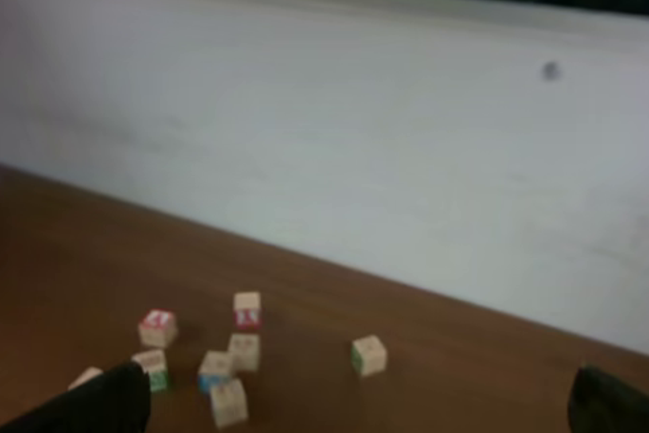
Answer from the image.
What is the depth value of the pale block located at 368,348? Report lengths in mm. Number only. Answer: 506
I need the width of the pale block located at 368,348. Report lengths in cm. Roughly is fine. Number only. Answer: 4
